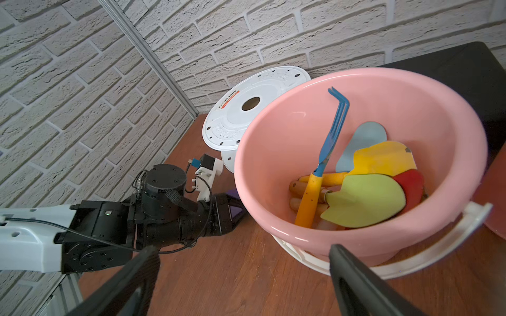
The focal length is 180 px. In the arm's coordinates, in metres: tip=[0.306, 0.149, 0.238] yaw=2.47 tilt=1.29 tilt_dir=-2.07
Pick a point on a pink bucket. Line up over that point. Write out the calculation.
Pink bucket: at (273, 142)
Spot straight below the gripper: (328, 309)
Error right in the picture ≈ -0.003 m
Error up in the picture ≈ 0.181 m
Picture right, in the arm's axes = (cos(yaw), sin(yaw)) = (cos(2.47), sin(2.47)) = (-0.783, 0.622)
Picture up, in the arm's axes = (-sin(yaw), cos(yaw)) = (-0.622, -0.783)
Move = error right × picture right + error up × picture up = -0.003 × (-0.783, 0.622) + 0.181 × (-0.622, -0.783) = (-0.110, -0.144) m
New position = tip + move = (0.306, 0.149) + (-0.110, -0.144) = (0.196, 0.005) m
Distance to move = √((-0.110)² + (-0.144)²) = 0.181 m
Lined up before moving (within 0.02 m)? 0.181 ≥ 0.02, so no
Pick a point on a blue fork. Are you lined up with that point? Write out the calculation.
Blue fork: at (332, 129)
Spot straight below the gripper: (328, 309)
Error right in the picture ≈ 0.081 m
Error up in the picture ≈ 0.165 m
Picture right, in the arm's axes = (cos(yaw), sin(yaw)) = (cos(2.47), sin(2.47)) = (-0.783, 0.622)
Picture up, in the arm's axes = (-sin(yaw), cos(yaw)) = (-0.622, -0.783)
Move = error right × picture right + error up × picture up = 0.081 × (-0.783, 0.622) + 0.165 × (-0.622, -0.783) = (-0.166, -0.079) m
New position = tip + move = (0.306, 0.149) + (-0.166, -0.079) = (0.140, 0.070) m
Distance to move = √((-0.166)² + (-0.079)²) = 0.184 m
Lined up (within 0.02 m)? 0.184 ≥ 0.02, so no
